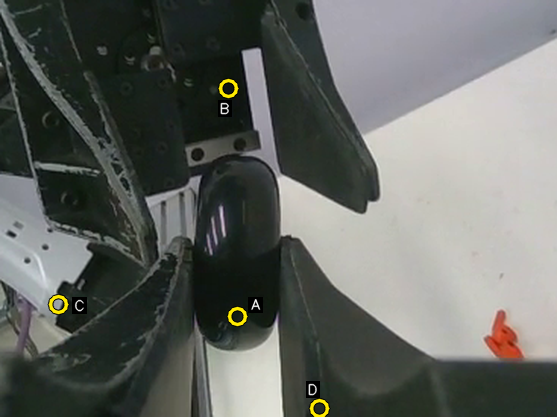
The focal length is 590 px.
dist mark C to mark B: 31cm
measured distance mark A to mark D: 6cm
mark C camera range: 48cm
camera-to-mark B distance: 25cm
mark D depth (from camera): 7cm
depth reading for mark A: 13cm
